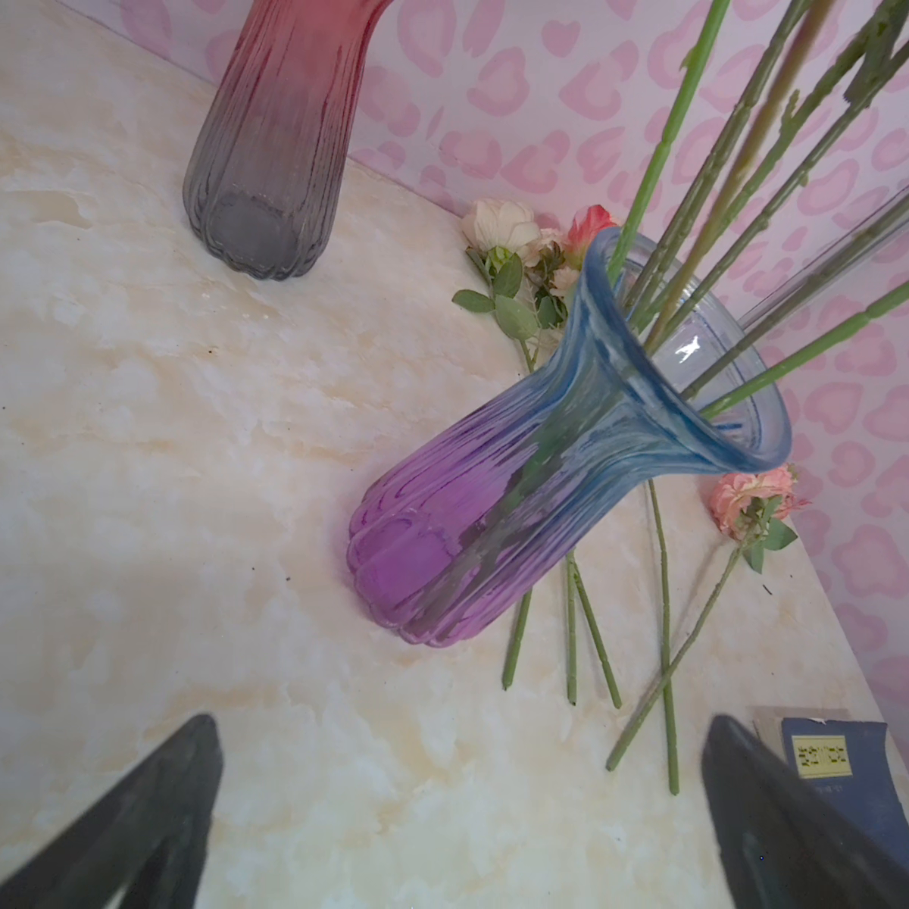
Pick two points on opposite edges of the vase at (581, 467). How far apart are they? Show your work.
Physical span ~ 21.7 cm
Edges: (423, 643), (726, 309)
Span in pixels = sqrt((726 - 423)**2 + (643 - 309)**2) = 451 px
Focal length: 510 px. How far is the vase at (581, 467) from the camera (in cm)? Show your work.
Distance from the camera = focal length * physical span / span in pixels = 510 * 21.7 / 451 = 24.5 cm
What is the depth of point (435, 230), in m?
0.558
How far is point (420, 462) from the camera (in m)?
0.266
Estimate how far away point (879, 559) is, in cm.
65.6
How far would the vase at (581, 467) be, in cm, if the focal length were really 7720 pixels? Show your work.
Distance from the camera = focal length * physical span / span in pixels = 7720 * 21.7 / 451 = 371.5 cm
